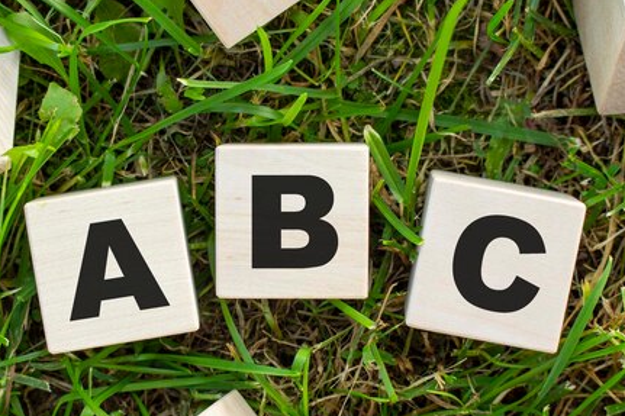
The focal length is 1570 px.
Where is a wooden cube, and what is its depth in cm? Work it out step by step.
Position in the image: (495, 261)
Edges: (480, 339), (511, 184)
Span in the image = √((511 - 480)² + (339 - 184)²) = 158 px
True span ≈ 4.0 cm
Distance from the camera = focal length × true span / span in the image = 1570 × 4.0 / 158 = 39.7 cm
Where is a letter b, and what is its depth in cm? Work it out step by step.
Position in the image: (292, 222)
Edges: (287, 176), (296, 268)
Span in the image = √((296 - 287)² + (268 - 176)²) = 92 px
True span ≈ 2.4 cm
Distance from the camera = focal length × true span / span in the image = 1570 × 2.4 / 92 = 41.0 cm
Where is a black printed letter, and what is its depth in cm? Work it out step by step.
Position in the image: (113, 287)
Edges: (103, 222), (118, 297)
Span in the image = √((118 - 103)² + (297 - 222)²) = 76 px
True span ≈ 2.0 cm
Distance from the camera = focal length × true span / span in the image = 1570 × 2.0 / 76 = 41.3 cm
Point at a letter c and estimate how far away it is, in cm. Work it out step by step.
Position in the image: (474, 263)
Edges: (489, 310), (501, 216)
Span in the image = √((501 - 489)² + (310 - 216)²) = 95 px
True span ≈ 2.4 cm
Distance from the camera = focal length × true span / span in the image = 1570 × 2.4 / 95 = 39.7 cm
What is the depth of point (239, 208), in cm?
40.0
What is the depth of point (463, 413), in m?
0.42
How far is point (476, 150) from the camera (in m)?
0.42
